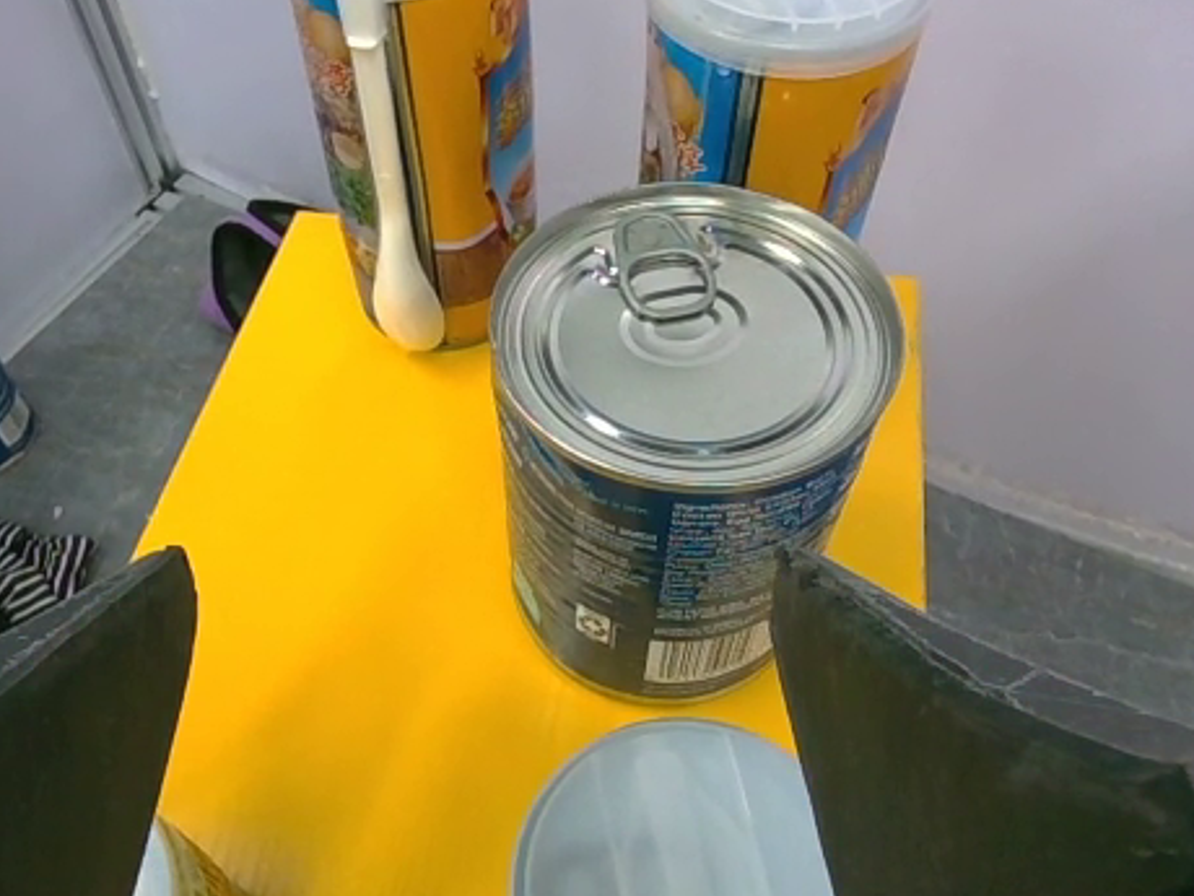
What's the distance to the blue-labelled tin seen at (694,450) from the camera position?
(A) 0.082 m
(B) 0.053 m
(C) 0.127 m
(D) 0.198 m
D
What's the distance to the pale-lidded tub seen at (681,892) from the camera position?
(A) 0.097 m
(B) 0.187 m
B
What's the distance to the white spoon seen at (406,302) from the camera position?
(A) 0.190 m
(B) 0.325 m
B
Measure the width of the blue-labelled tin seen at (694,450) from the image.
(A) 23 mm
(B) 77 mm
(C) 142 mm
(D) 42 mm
B
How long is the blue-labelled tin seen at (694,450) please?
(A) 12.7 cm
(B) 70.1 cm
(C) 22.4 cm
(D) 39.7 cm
A
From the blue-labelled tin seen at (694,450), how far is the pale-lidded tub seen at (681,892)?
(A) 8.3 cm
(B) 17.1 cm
A
